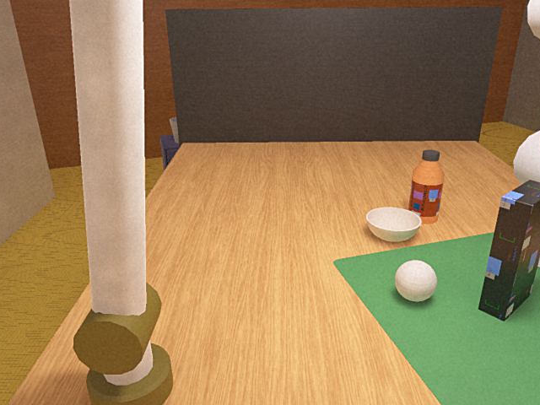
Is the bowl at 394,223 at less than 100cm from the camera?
yes
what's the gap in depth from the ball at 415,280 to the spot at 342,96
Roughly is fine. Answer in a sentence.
The spot at 342,96 is farther by 68cm.
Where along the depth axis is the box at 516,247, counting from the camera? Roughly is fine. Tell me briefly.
54cm from the camera.
